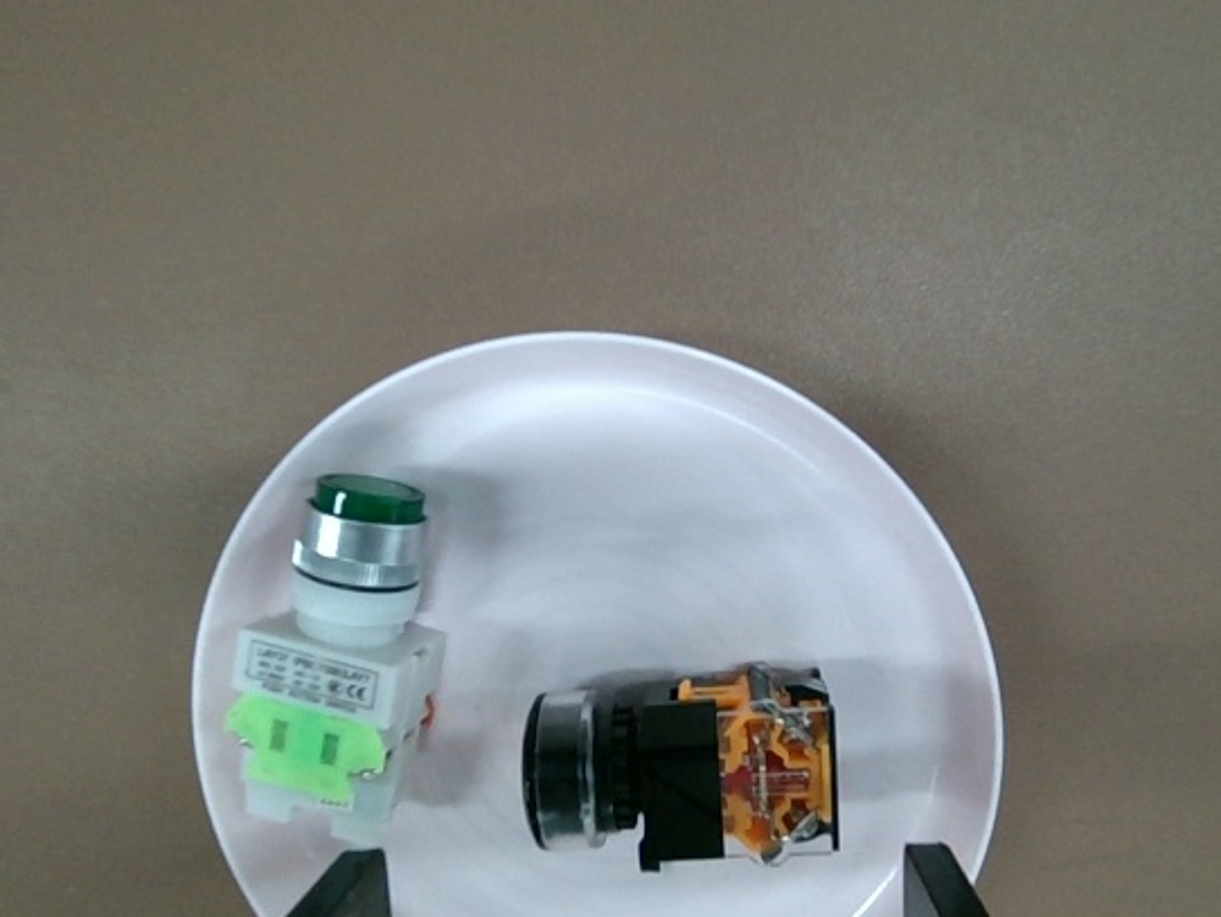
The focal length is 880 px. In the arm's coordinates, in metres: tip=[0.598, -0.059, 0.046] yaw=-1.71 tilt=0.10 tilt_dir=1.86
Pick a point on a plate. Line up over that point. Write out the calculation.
Plate: at (645, 505)
Going straight down, the gripper lands at: (661, 807)
Error right in the image: about -0.006 m
Error up in the image: about 0.062 m
Image right, in the arm's axes = (cos(yaw), sin(yaw)) = (cos(-1.71), sin(-1.71)) = (-0.139, -0.990)
Image up, in the arm's axes = (-sin(yaw), cos(yaw)) = (0.990, -0.139)
Move = error right * image right + error up * image up = -0.006 * (-0.139, -0.990) + 0.062 * (0.990, -0.139) = (0.062, -0.003) m
New position = tip + move = (0.598, -0.059) + (0.062, -0.003) = (0.660, -0.062) m
Distance to move = sqrt(0.062^2 + (-0.003)^2) = 0.062 m
Lined up to begin with (within 0.02 m)? 0.062 >= 0.02, so no
